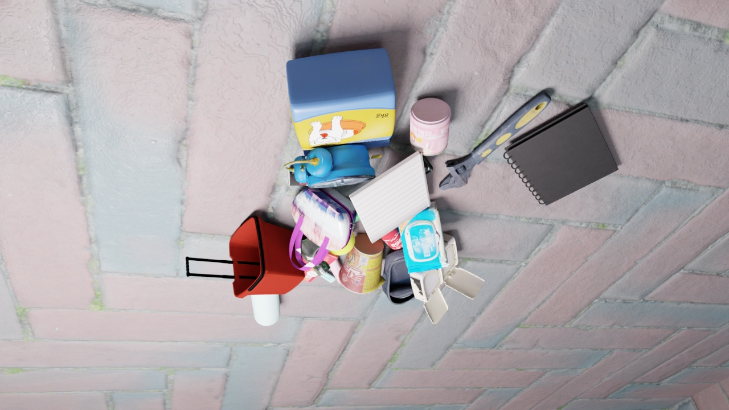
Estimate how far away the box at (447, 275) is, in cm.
117.5
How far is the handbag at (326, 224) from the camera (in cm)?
100.2
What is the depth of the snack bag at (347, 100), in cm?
83.3
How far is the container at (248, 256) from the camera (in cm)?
104.0
